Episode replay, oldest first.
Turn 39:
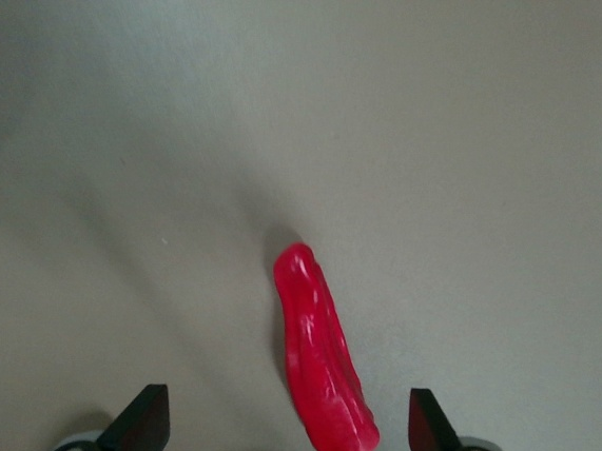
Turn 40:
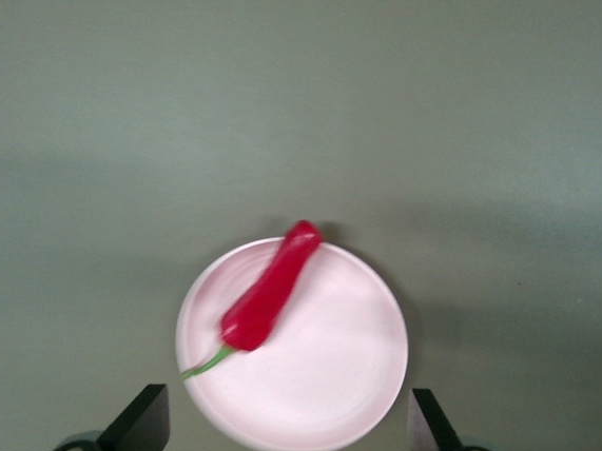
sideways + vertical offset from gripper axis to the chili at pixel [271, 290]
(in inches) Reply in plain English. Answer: Shift 1 inch left and 1 inch up.
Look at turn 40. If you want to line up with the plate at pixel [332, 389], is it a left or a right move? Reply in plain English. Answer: Confirmed: right.
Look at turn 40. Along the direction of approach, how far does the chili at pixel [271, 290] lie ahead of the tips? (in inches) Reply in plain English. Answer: Approximately 6 inches.
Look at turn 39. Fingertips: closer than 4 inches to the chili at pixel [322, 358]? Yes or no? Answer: yes
